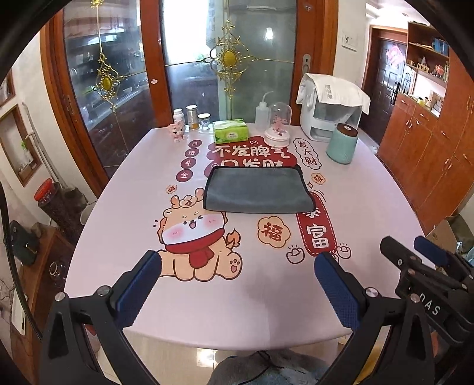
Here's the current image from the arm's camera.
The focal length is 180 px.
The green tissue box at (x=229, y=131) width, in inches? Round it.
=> 5 inches
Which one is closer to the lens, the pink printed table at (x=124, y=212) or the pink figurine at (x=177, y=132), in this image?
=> the pink printed table
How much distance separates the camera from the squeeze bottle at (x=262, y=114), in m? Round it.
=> 0.73 meters
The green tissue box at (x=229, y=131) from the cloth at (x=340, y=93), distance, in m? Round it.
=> 0.49 meters
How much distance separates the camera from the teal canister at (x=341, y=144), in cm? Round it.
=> 57 centimeters
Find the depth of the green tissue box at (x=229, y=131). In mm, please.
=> 666 millimeters
